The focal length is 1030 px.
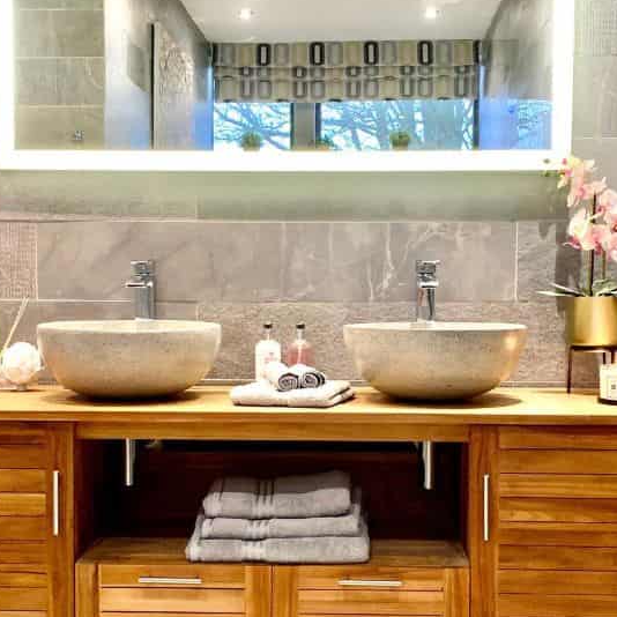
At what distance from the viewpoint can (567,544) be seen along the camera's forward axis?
2.14m

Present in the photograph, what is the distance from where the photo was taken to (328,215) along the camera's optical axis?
2702 mm

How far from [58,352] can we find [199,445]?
1.92ft

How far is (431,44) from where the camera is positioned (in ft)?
8.76

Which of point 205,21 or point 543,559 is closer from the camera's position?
point 543,559

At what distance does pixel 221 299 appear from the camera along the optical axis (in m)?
2.71

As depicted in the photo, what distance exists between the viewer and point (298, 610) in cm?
217

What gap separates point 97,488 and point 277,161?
3.10 feet

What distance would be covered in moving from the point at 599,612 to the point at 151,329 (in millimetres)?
1184

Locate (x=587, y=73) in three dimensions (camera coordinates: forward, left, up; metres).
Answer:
(2.66, -0.72, 0.60)

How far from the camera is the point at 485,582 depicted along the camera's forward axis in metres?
2.15

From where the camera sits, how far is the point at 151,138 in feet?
8.86

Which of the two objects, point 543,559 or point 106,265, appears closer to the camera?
point 543,559

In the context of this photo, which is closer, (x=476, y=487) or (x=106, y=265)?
(x=476, y=487)

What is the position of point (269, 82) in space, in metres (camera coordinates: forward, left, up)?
(2.69, 0.10, 0.58)

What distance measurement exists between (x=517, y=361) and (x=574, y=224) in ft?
1.36

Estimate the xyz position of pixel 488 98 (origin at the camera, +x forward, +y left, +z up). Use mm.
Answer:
(2654, -460, 535)

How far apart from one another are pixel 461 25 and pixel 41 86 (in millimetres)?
1098

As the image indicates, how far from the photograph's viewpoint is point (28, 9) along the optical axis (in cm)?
271

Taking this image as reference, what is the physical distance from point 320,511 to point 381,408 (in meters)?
0.27

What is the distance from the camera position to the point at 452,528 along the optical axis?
2568 mm
